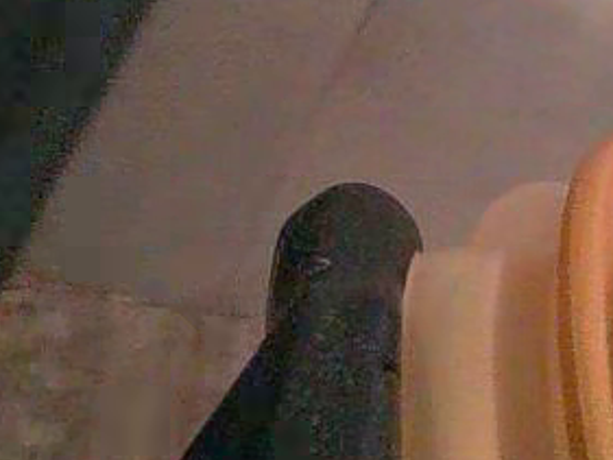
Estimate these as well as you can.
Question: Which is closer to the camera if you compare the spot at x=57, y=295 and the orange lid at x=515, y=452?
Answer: the orange lid at x=515, y=452

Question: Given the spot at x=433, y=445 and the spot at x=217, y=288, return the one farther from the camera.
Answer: the spot at x=217, y=288

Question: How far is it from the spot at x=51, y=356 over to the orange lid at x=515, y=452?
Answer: approximately 0.84 metres

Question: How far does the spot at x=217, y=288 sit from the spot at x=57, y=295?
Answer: approximately 0.15 metres

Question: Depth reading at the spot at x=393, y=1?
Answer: approximately 0.79 metres

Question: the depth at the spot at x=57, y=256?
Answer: approximately 0.88 metres

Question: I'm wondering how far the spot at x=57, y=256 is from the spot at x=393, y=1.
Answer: approximately 0.39 metres

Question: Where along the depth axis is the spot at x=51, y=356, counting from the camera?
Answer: approximately 0.86 metres

